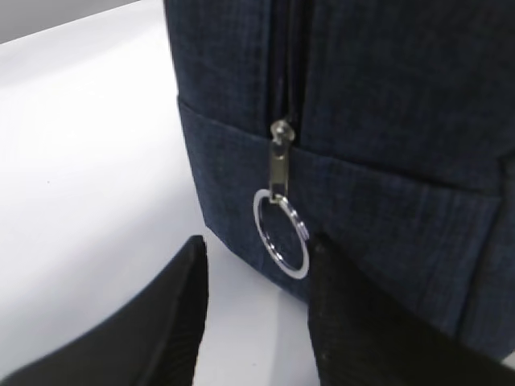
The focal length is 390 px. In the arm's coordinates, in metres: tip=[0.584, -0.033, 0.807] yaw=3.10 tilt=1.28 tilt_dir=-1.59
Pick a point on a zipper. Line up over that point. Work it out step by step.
Zipper: at (279, 157)
Where the gripper would land: (266, 345)
Error right in the picture ≈ 0.009 m
Error up in the picture ≈ 0.014 m
Picture right, in the arm's axes = (cos(yaw), sin(yaw)) = (cos(3.10), sin(3.10)) = (-0.999, 0.042)
Picture up, in the arm's axes = (-sin(yaw), cos(yaw)) = (-0.042, -0.999)
Move = error right × picture right + error up × picture up = 0.009 × (-0.999, 0.042) + 0.014 × (-0.042, -0.999) = (-0.010, -0.014) m
Goal = tip + move = (0.584, -0.033) + (-0.010, -0.014) = (0.574, -0.047) m
Length of the move = √((-0.010)² + (-0.014)²) = 0.017 m
Already lined up (within 0.02 m)? 0.017 < 0.02, so yes
